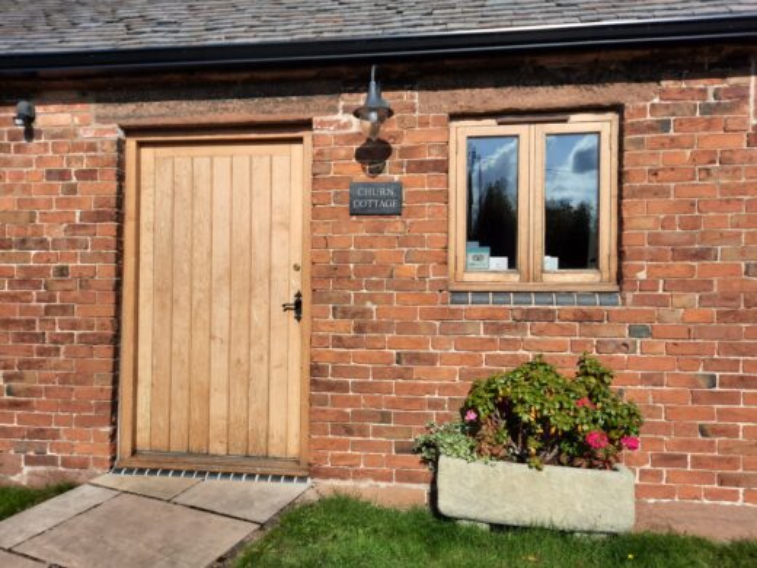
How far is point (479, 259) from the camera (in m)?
3.518
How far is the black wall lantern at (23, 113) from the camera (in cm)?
368.6
